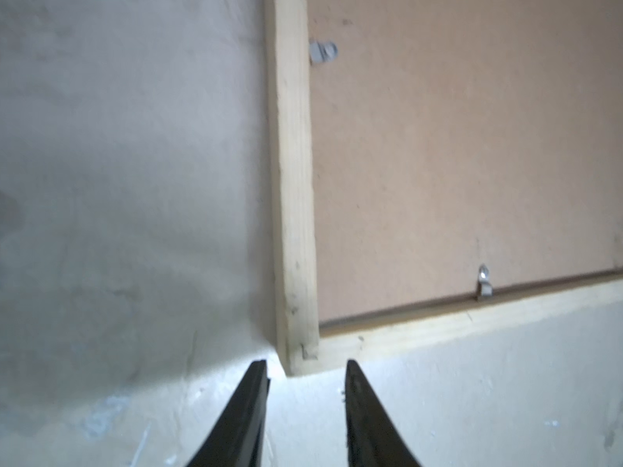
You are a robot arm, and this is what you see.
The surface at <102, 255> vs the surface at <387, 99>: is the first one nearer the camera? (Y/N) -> Y
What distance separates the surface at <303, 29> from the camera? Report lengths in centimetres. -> 10.8 cm
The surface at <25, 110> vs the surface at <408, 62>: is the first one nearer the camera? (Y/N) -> Y
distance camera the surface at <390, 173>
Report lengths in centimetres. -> 14.2 cm
